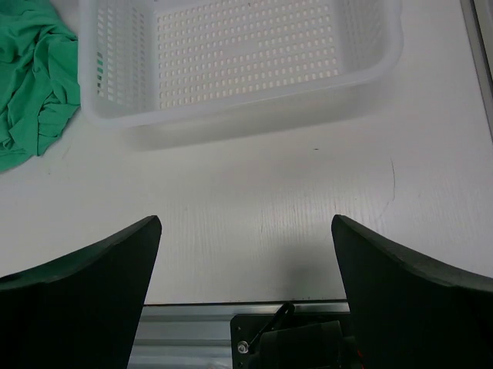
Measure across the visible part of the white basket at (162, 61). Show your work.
Physical size ≈ 34.6 cm
Opposite edges: (79, 63), (396, 63)
Size in pixels = 396 - 79 = 317 px
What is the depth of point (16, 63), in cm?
49.2
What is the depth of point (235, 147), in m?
0.405
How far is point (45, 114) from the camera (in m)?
0.446
